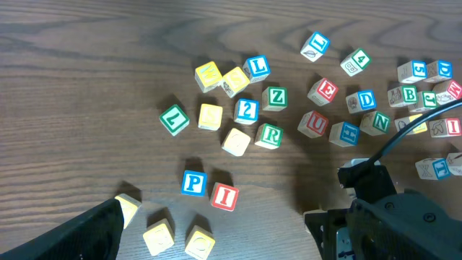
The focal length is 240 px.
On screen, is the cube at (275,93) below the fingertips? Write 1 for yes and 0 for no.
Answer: 0.
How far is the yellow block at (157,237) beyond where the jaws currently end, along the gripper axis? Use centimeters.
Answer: 13.2 cm.
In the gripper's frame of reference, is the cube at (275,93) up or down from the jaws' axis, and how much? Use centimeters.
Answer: 3.3 cm down.
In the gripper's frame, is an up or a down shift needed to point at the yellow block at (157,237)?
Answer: Down.
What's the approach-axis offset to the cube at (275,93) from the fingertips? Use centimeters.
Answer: 27.0 cm.
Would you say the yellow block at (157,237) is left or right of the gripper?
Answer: Left.
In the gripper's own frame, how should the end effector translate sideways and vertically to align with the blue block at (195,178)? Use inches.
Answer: 1.9 in to the left; 4.8 in down.
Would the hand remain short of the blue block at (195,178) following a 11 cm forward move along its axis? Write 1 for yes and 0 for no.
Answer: 1
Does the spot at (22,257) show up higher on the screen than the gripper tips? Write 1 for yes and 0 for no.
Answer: 0.
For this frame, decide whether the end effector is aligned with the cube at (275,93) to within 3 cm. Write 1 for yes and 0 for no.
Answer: 0
